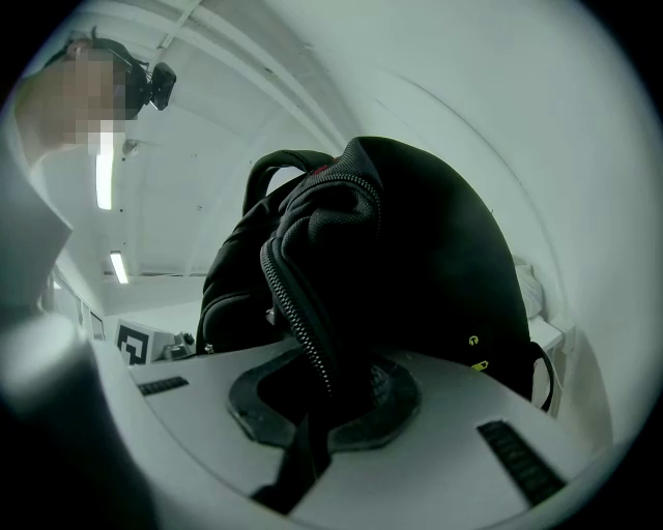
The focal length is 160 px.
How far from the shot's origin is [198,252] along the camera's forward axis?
122.01 inches

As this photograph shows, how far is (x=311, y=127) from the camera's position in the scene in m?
1.393

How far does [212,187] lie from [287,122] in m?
1.515

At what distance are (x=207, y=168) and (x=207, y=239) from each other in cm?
186.3

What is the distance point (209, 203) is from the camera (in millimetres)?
2223

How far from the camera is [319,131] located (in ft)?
4.882

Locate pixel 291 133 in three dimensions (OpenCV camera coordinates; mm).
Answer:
(-575, -1838, 1819)

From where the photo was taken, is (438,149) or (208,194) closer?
(438,149)

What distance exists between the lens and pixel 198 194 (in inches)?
75.76

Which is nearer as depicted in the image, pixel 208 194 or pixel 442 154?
pixel 442 154

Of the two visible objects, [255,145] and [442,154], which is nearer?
[442,154]

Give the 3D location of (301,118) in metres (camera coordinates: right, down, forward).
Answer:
(-0.306, -1.461, 1.245)

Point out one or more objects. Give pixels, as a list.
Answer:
- backpack [414,270]

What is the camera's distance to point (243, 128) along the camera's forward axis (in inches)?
57.68

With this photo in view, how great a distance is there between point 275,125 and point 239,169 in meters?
0.843

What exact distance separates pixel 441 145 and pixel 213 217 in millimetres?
3467

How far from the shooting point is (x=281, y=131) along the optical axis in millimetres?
1739

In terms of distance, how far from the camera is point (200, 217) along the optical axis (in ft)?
7.714
